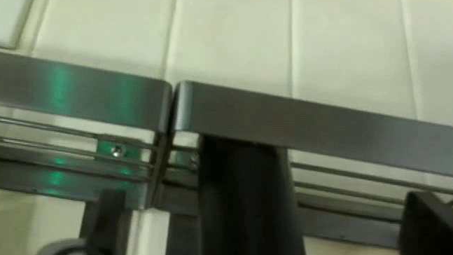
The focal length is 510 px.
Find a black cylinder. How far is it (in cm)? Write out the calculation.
Position in the image: (252, 239)
Edges: (200, 229), (298, 226)
Size in the image = √((298 - 200)² + (229 - 226)²) = 98 px
Actual size ≈ 3.6 cm
Depth = focal length × actual size / size in the image = 510 × 3.6 / 98 = 18.7 cm
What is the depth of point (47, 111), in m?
0.20
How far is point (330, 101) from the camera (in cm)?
32.6
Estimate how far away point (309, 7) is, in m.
0.36
